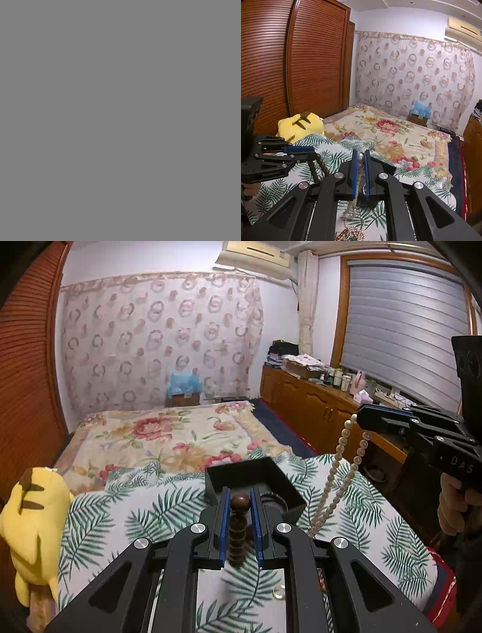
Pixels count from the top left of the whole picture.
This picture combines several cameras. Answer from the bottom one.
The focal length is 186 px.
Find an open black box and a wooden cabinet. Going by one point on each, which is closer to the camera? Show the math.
Open black box: at (252, 479), depth ≈ 35.6 cm
Wooden cabinet: at (316, 409), depth ≈ 154.1 cm
Comparison: 35.6 < 154.1
Closer to the camera: open black box
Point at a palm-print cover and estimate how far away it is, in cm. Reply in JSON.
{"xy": [144, 512], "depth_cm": 27.3}
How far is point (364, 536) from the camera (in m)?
0.26
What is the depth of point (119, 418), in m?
1.08
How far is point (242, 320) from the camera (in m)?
1.75
